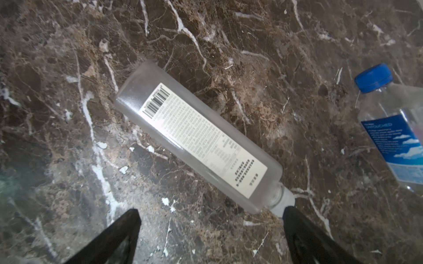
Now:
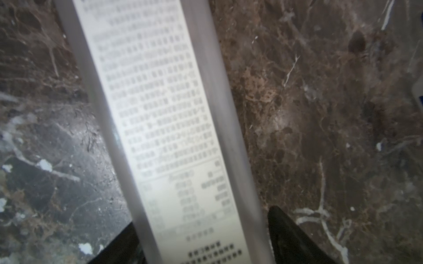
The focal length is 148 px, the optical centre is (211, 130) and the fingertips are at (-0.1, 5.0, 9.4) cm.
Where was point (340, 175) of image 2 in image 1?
[319, 168]
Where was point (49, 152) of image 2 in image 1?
[154, 141]
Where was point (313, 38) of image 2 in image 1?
[297, 88]
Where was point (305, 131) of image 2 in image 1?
[295, 138]
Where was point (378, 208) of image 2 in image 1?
[347, 192]
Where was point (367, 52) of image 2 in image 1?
[329, 96]
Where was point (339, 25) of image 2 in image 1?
[312, 81]
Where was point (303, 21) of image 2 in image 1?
[291, 79]
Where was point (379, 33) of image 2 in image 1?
[335, 86]
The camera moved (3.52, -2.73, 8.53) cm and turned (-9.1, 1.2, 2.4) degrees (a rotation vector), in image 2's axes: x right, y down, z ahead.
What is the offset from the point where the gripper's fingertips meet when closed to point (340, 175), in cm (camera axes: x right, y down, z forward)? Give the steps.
In image 1: (319, 168)
Lens distortion: small
Corrected for the turn = (319, 168) rotated by (9.1, -1.2, -2.4) degrees = (313, 139)
Shift in y = 139 - 175 = -36 px
Pixels from centre = 139 - 130 = 9 px
Depth = (focal length · move down - pixels from centre · move ahead) / shift = (148 · (-2.73) - 9 · 8.53) / (-36) = (-404.04 - 76.77) / (-36) = -480.81 / (-36) = 13.4 cm
Right of the camera ≈ 11.7 cm
Down from the camera ≈ 3.8 cm
From the fingertips = (right, down, depth) - fingertips = (11.7, 3.8, 13.4) - (-0.1, 5.0, 9.4) = (11.8, -1.2, 4.0) cm
Would the fingertips close on that exact spot? no
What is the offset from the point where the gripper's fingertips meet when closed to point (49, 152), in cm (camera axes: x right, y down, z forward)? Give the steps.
In image 1: (154, 141)
Lens distortion: small
Corrected for the turn = (154, 141) rotated by (9.1, -1.2, -2.4) degrees = (150, 120)
Shift in x = 150 - 49 = 101 px
Pixels from centre = 150 - 211 = -61 px
Depth = (focal length · move right - pixels from centre · move ahead) / shift = (148 · 3.52 - (-61) · 8.53) / 101 = (520.96 - (-520.33)) / 101 = 1041.29 / 101 = 10.3 cm
Right of the camera = (x - centre x) · depth / focal length = (49 - 211) · 10.3 / 148 = -11.3 cm
Down from the camera = (y - centre y) · depth / focal length = (152 - 130) · 10.3 / 148 = 1.5 cm
From the fingertips = (right, down, depth) - fingertips = (-11.3, 1.5, 10.3) - (-0.1, 5.0, 9.4) = (-11.2, -3.5, 0.9) cm
Would the fingertips close on that exact spot? no
